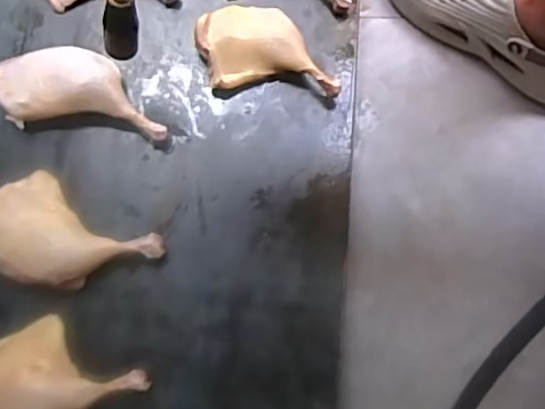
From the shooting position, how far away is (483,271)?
2.123 feet

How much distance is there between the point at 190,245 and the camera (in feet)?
1.964

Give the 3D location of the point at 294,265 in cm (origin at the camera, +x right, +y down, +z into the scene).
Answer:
(2.2, 5.9, 59.7)

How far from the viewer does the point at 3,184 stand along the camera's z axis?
0.604 meters

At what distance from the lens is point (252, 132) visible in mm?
628

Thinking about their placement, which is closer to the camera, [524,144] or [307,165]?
[307,165]

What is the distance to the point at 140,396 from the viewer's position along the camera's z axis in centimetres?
55.9

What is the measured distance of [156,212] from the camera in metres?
0.603

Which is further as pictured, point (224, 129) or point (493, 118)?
point (493, 118)

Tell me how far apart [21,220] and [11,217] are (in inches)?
0.43

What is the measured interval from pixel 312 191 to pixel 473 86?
0.815 feet

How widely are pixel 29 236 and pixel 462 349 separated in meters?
0.442

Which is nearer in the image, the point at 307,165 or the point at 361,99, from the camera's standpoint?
the point at 307,165

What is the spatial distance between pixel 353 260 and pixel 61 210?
0.981 ft

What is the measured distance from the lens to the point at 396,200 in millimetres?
674

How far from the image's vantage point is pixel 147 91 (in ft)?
2.072

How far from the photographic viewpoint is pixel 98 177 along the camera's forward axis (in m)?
0.609

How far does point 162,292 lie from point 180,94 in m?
0.203

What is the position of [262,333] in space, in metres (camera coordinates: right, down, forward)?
(-0.009, 0.122, 0.585)

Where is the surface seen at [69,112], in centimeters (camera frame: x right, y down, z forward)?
(-19.8, -9.0, 60.1)

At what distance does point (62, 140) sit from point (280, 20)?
0.252 m
